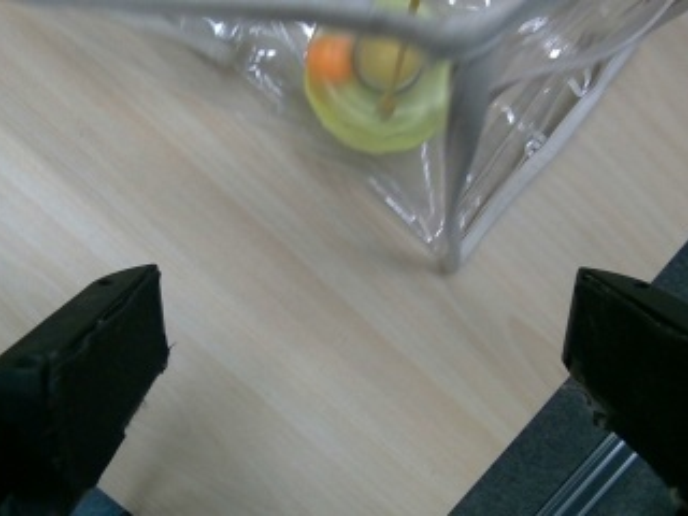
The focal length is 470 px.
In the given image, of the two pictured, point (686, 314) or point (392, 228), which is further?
point (392, 228)

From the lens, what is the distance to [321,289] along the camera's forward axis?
11.60 inches

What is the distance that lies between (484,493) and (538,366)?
2.773 ft

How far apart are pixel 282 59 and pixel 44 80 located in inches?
5.57

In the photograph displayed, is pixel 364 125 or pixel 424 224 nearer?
pixel 364 125

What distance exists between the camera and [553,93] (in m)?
0.308

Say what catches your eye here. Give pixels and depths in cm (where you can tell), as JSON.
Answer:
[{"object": "bag", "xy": [514, 106], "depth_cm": 30.6}, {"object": "ball", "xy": [332, 56]}]

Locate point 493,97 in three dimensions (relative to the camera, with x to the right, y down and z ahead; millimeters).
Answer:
(96, -103, 304)

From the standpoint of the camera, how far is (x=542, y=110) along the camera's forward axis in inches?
12.11

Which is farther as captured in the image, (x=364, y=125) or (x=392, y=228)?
(x=392, y=228)

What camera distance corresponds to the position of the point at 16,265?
10.63 inches

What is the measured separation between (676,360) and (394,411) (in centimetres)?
25.1

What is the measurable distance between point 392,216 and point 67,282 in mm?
203

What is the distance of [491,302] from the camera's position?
31.0 centimetres

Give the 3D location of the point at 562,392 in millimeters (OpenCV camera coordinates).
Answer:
(469, 289, 1023)

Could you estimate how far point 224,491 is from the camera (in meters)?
0.293

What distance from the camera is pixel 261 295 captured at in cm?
29.0

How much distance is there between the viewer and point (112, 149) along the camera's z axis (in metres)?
0.274
